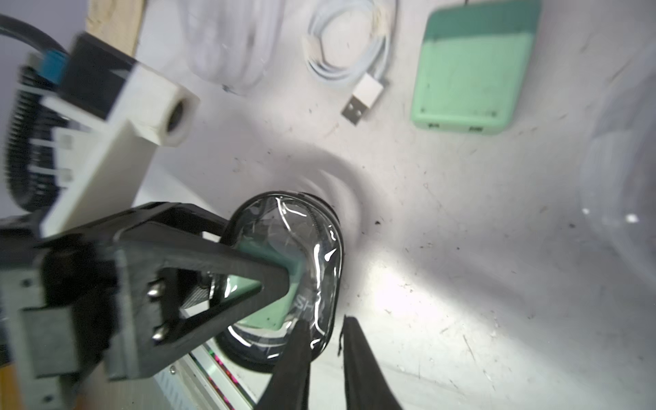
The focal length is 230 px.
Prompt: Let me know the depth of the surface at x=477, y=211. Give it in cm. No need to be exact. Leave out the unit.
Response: 12

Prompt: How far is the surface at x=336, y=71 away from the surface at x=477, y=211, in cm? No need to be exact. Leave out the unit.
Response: 11

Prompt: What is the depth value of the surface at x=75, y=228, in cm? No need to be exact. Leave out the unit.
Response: 11

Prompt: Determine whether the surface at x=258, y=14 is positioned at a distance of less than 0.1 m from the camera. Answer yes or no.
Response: No.

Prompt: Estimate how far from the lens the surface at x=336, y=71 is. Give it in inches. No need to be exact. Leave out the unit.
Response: 6

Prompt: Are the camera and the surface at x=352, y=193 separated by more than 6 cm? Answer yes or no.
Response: Yes.

